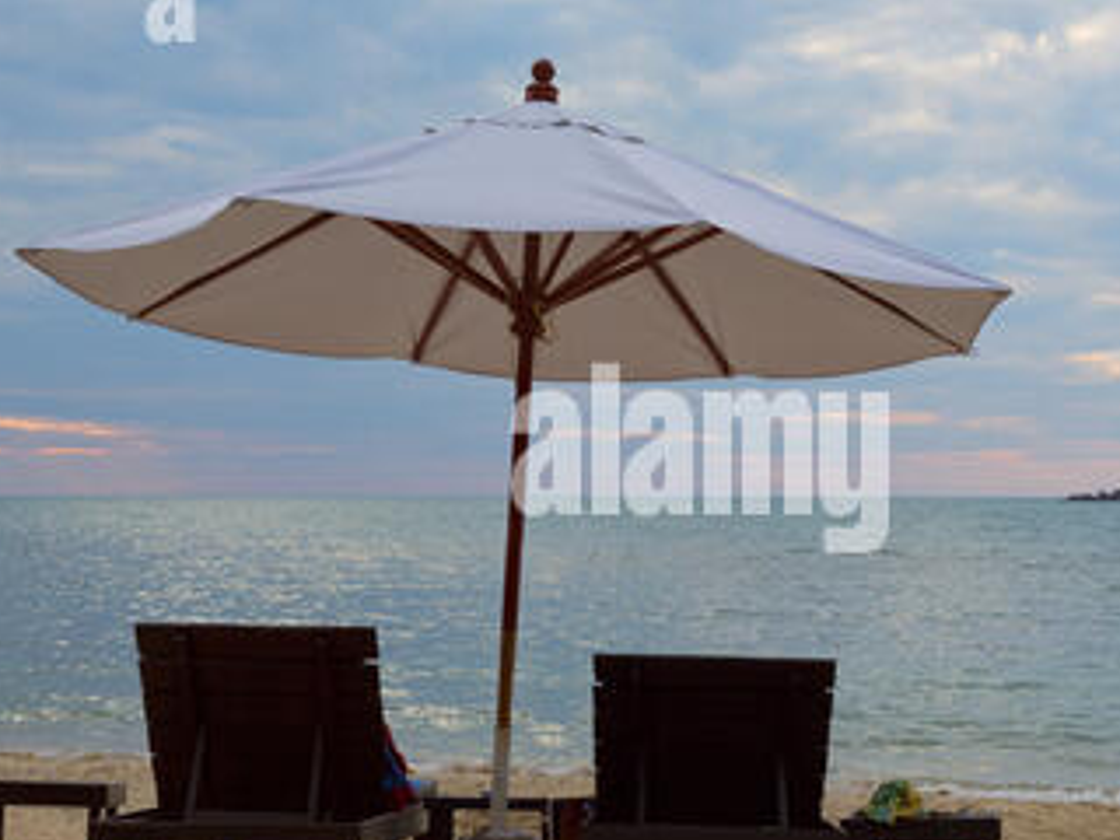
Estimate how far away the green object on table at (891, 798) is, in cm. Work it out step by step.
Edges: (862, 808), (921, 808)
Physical span ≈ 19.7 cm
Span in pixels = 921 - 862 = 59 px
Focal length ≈ 1370 px
Depth = focal length × physical span / span in pixels = 1370 × 19.7 / 59 = 457.4 cm
